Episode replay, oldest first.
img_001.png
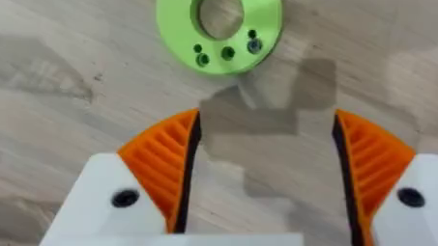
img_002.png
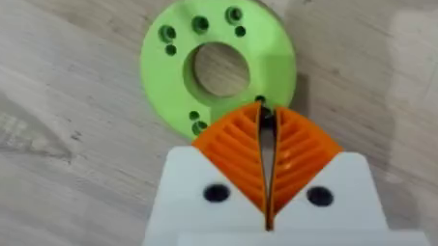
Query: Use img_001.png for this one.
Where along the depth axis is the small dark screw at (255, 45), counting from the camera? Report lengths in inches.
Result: 9.6in
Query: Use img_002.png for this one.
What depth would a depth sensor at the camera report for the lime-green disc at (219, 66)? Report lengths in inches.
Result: 8.6in
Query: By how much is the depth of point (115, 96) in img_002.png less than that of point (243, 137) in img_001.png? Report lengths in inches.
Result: 1.8in
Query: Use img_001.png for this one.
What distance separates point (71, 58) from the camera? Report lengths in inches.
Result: 11.6in
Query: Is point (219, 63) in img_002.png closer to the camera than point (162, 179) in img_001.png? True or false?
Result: false
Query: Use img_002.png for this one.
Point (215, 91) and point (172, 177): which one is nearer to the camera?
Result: point (172, 177)
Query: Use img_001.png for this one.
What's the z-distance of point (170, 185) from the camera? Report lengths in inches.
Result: 5.2in
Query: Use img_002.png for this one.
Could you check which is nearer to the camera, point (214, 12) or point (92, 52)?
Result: point (214, 12)
